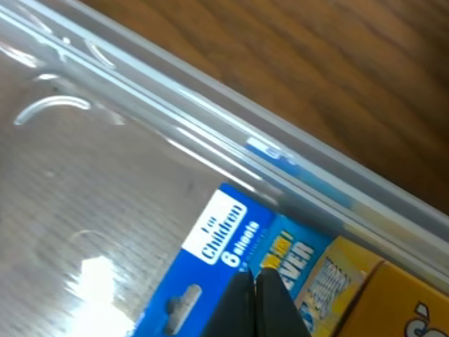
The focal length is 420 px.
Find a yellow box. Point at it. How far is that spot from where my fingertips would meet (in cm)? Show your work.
Where the fingertips would meet: at (254, 304), depth ≈ 9.5 cm
Yellow box: at (346, 262), depth ≈ 13.3 cm
Forward = object depth − fingertip depth = 13.3 − 9.5 = 3.8 cm
Right of the fingertips ≈ 2.9 cm
Down from the fingertips ≈ 0.1 cm
Distance = √(forward² + right² + down²) = √(3.8² + 2.9² + 0.1²) = 4.8 cm
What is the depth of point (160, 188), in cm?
17.3
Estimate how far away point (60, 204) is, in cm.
17.3
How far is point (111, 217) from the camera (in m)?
0.17
